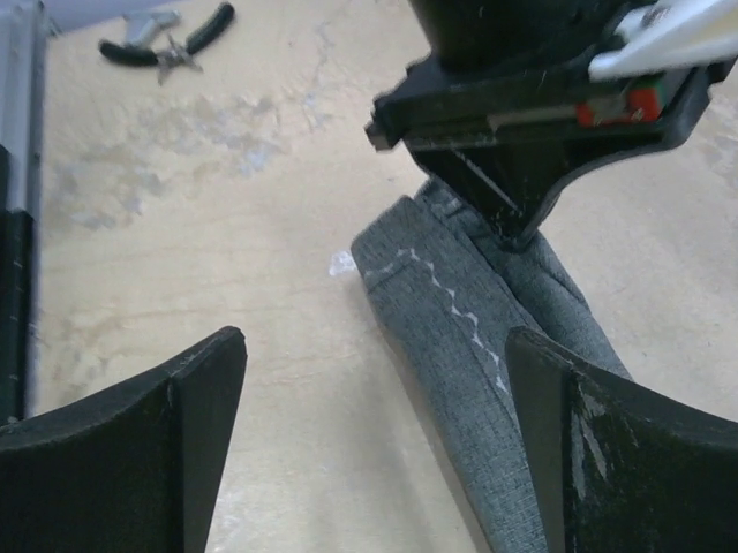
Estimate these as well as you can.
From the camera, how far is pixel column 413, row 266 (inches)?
About 9.4 in from the camera.
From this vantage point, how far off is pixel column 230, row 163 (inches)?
About 13.6 in.
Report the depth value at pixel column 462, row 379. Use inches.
Around 8.5 in.
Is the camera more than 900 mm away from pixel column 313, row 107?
No
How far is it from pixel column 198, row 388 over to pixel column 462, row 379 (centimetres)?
About 13.2 cm.
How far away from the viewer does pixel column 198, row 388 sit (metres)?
0.111 m.
